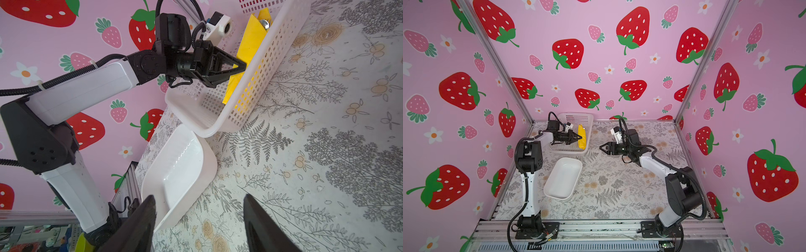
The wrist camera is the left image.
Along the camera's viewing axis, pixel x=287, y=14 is 22 centimetres out.
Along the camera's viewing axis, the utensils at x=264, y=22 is 28 centimetres out.
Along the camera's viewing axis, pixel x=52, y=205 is 60 centimetres out.
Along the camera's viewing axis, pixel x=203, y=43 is 29 centimetres out.
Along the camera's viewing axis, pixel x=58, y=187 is 29 centimetres out.
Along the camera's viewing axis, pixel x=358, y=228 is 16 centimetres out.
